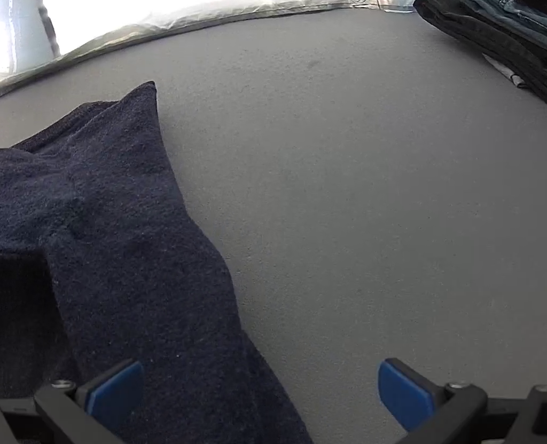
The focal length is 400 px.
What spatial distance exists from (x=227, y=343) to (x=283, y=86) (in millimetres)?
324

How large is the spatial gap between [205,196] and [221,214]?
0.079 feet

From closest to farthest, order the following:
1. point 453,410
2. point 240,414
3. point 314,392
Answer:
point 453,410
point 240,414
point 314,392

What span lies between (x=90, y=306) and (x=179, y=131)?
226mm

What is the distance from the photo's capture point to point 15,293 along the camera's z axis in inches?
8.89

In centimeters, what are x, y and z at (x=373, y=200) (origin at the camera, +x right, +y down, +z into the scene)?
(8.0, -1.8, 31.6)

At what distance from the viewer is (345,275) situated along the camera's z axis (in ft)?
0.886

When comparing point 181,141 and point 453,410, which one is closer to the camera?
point 453,410

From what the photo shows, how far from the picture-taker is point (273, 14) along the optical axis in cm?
58.5

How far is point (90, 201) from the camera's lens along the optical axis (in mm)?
268

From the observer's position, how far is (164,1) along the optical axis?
530 millimetres

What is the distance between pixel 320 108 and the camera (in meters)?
0.405

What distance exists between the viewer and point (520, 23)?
0.435 metres

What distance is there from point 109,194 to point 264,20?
435mm

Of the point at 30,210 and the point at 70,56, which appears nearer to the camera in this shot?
the point at 30,210

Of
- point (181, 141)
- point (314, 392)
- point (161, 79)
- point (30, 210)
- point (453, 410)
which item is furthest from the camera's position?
point (161, 79)

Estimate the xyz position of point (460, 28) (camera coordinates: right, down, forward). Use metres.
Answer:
(0.270, -0.288, 0.487)

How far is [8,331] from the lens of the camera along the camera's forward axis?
214mm

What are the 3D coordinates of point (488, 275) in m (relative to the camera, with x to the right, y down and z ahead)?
(0.161, 0.036, 0.265)

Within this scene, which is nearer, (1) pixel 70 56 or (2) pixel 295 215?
(2) pixel 295 215

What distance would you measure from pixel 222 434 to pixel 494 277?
222 millimetres

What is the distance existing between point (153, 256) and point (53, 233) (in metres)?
0.075

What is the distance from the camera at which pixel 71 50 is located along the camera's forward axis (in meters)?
0.508
